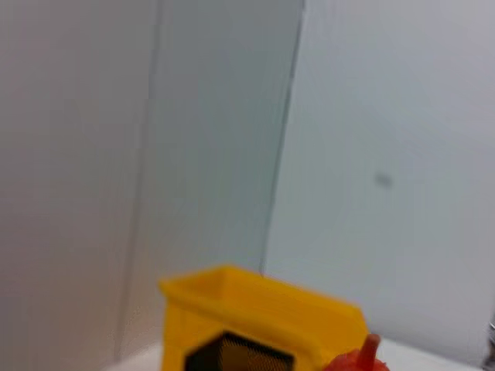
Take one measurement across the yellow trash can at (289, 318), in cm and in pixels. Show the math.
Actual size ≈ 21.9 cm
Endpoints: (165, 318), (363, 318)
Apparent size = 363 − 165 = 198 px
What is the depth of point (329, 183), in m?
0.870
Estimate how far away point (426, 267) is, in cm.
80.7
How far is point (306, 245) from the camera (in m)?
0.893
